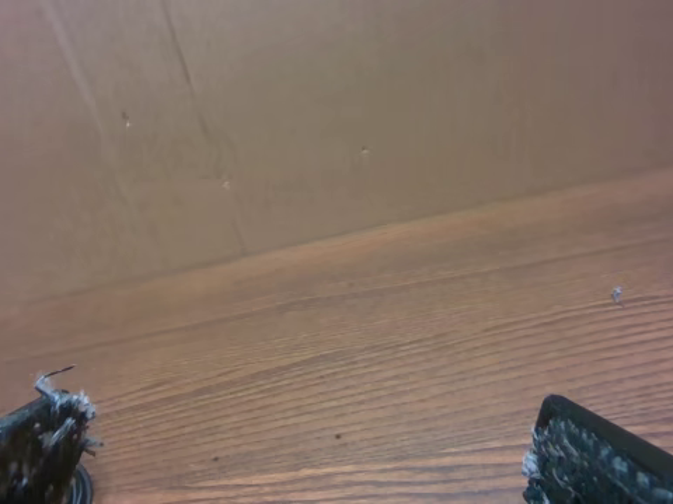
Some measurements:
depth reading for point [34, 272] = 0.68 m
point [147, 98] distance from point [477, 52] = 0.42 m
camera-to-point [232, 207] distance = 0.64 m
camera range to point [642, 188] = 0.56 m
